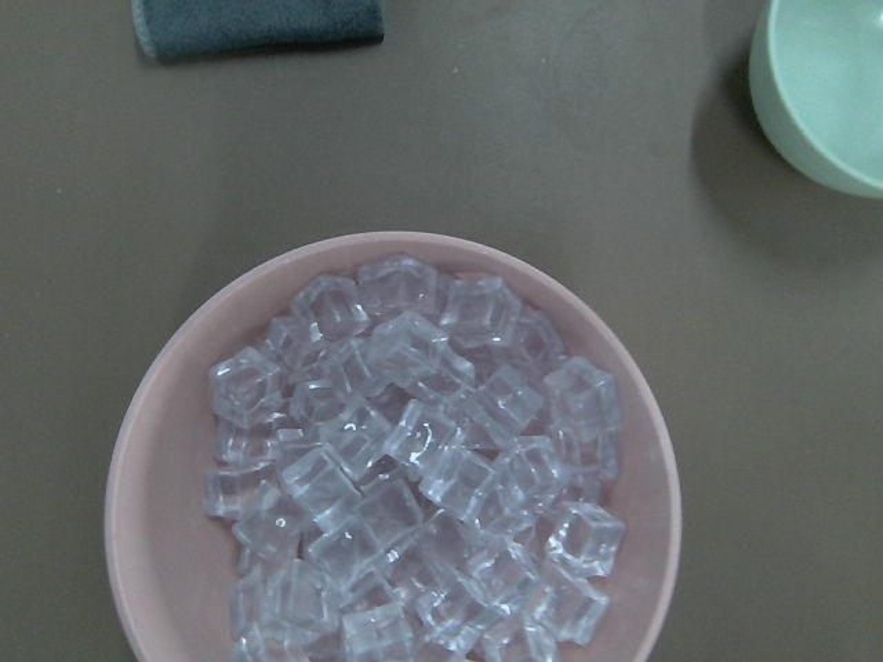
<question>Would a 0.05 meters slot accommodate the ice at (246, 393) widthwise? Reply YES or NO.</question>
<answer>YES</answer>
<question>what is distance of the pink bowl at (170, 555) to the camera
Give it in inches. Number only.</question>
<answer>10.0</answer>
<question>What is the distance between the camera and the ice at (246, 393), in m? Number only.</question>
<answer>0.265</answer>
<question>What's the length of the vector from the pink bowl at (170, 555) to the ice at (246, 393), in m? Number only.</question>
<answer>0.070</answer>
